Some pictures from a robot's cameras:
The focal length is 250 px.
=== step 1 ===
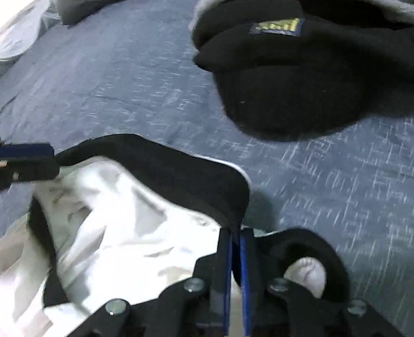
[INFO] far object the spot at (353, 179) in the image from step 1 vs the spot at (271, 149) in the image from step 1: The spot at (271, 149) in the image from step 1.
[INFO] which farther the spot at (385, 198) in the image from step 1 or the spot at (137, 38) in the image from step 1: The spot at (137, 38) in the image from step 1.
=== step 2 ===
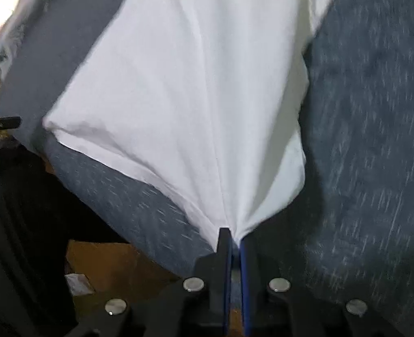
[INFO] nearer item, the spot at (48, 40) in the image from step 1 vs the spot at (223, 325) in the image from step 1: The spot at (223, 325) in the image from step 1.
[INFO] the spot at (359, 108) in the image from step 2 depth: 0.175 m.
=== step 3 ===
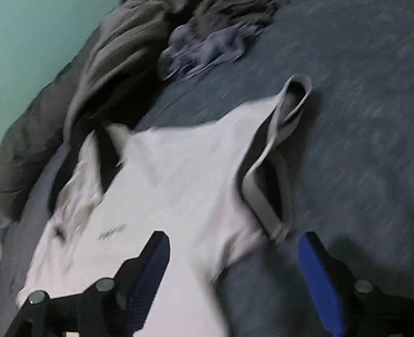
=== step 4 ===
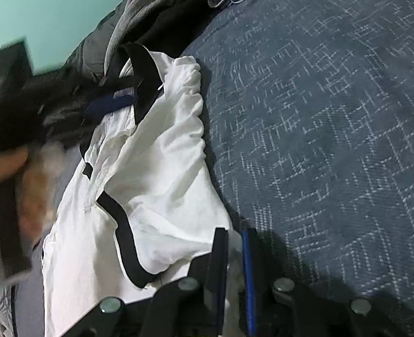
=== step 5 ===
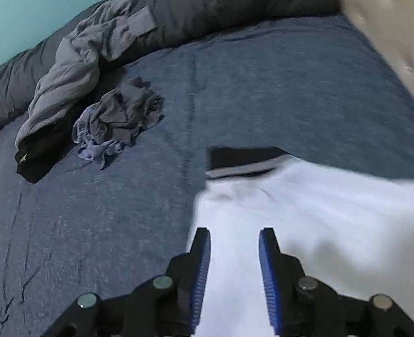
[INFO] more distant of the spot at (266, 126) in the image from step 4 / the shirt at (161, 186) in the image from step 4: The shirt at (161, 186) in the image from step 4.
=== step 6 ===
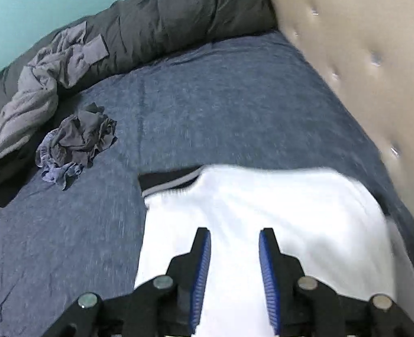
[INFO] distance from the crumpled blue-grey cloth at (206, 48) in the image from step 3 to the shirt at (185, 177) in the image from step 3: 0.219 m.
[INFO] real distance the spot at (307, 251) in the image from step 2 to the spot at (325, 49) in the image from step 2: 0.188 m.
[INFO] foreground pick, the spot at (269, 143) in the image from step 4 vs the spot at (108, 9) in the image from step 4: The spot at (269, 143) in the image from step 4.
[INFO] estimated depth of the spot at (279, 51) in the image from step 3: 0.275 m.
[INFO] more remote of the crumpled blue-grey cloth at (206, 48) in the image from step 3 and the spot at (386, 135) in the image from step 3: The crumpled blue-grey cloth at (206, 48) in the image from step 3.
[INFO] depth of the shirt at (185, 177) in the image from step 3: 0.242 m.
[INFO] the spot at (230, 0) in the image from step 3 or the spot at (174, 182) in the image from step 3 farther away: The spot at (230, 0) in the image from step 3.
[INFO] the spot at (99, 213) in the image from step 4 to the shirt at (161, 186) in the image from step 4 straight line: 0.121 m.
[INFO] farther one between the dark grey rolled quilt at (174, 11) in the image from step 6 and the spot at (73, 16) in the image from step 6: The spot at (73, 16) in the image from step 6.
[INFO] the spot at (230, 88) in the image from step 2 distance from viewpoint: 0.183 m.
